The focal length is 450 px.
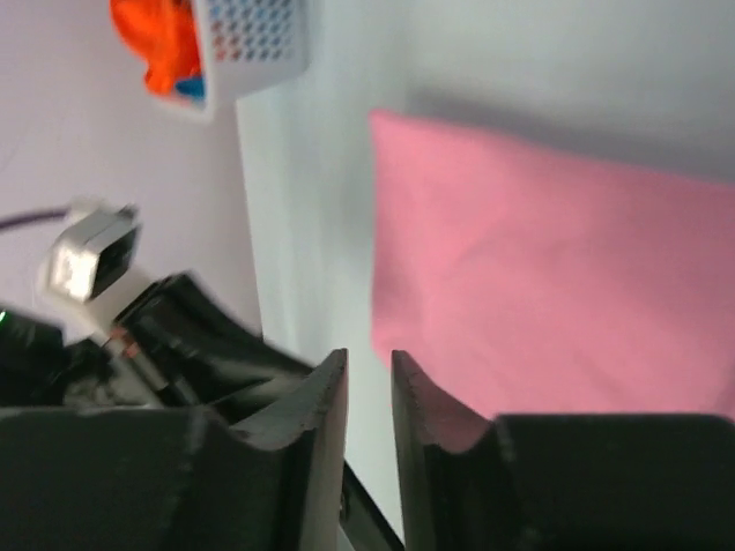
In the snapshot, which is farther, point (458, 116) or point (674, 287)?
point (458, 116)

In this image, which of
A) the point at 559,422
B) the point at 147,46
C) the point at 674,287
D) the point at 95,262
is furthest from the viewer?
the point at 147,46

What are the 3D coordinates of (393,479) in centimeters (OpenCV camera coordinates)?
(2.9, 22.5, 49.2)

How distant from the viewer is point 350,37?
1.144 feet

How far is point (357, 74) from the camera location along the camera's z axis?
354 mm

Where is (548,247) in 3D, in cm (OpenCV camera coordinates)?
(8.3, -1.3, 20.5)

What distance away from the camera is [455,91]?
26.3cm

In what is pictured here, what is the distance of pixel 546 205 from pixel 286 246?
471mm

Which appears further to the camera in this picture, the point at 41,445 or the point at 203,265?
the point at 203,265

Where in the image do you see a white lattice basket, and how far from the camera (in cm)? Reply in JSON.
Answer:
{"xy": [257, 44], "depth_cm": 39.3}

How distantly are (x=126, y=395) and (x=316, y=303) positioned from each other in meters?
0.296

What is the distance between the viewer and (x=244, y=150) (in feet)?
2.297

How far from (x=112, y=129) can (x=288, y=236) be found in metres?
0.323

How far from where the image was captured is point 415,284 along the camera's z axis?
12.29 inches

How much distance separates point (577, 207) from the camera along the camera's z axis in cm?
18.8

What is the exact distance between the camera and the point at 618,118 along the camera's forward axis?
184 millimetres

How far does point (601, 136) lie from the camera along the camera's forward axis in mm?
192

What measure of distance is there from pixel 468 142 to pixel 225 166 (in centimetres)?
63.7
